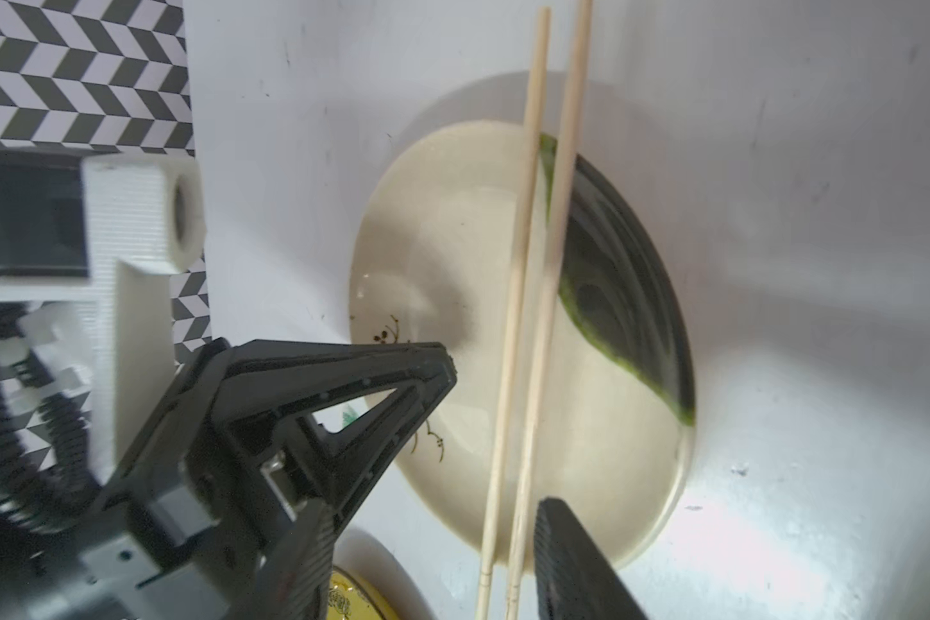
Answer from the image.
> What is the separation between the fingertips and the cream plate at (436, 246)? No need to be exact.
11cm
